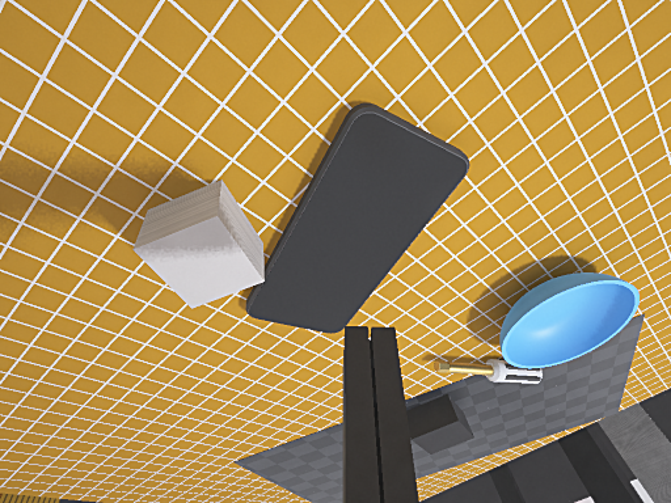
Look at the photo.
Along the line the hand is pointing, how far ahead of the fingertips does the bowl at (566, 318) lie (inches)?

5.0 in

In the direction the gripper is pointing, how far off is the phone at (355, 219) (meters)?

0.090 m

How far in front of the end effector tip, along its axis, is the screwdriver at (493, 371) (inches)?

4.4 in

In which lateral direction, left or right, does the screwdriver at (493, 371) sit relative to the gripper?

Right

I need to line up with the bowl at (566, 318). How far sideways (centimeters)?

Right: 17.1 cm

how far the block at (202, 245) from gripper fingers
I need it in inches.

3.5 in

